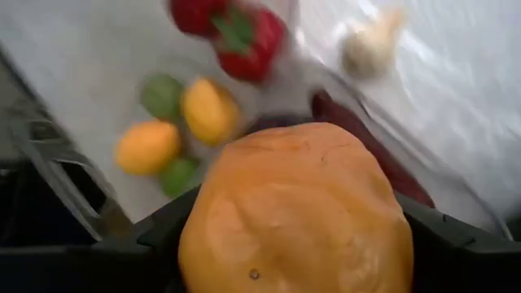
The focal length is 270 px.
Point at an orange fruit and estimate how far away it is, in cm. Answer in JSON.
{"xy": [297, 213], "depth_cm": 6.1}
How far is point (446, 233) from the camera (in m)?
0.06
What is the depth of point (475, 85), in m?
0.21
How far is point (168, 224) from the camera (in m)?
0.07
